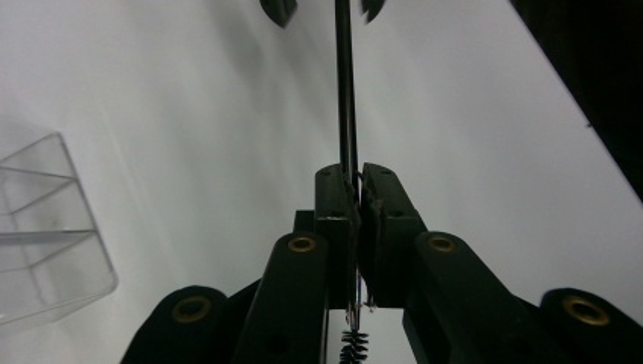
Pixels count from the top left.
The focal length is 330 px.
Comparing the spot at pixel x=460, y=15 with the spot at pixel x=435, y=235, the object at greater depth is the spot at pixel x=460, y=15.
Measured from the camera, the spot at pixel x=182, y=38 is 9.5 inches away.
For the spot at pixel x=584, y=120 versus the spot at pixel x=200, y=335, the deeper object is the spot at pixel x=584, y=120.
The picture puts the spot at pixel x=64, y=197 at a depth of 9.3 inches.
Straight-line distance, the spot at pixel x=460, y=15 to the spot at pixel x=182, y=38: 7.8 inches.
